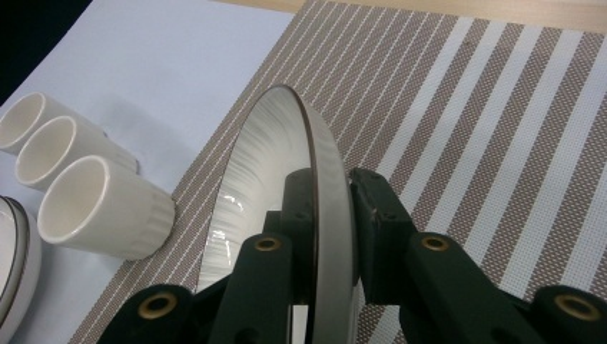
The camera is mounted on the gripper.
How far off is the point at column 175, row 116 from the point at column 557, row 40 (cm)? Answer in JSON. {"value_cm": 32.0}
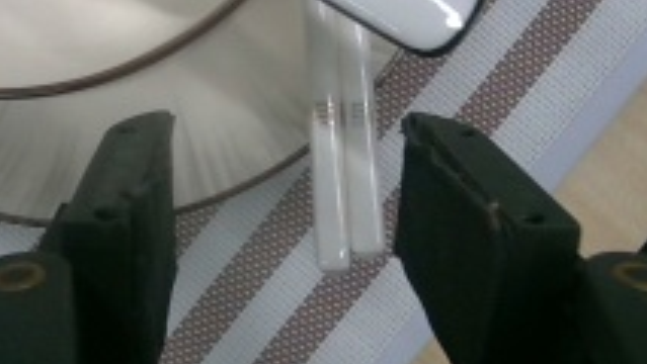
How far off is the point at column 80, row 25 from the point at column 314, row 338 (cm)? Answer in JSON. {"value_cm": 10.6}
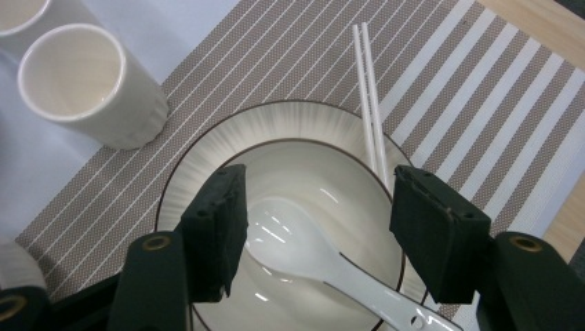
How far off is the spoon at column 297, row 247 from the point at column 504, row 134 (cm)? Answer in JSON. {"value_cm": 19.4}
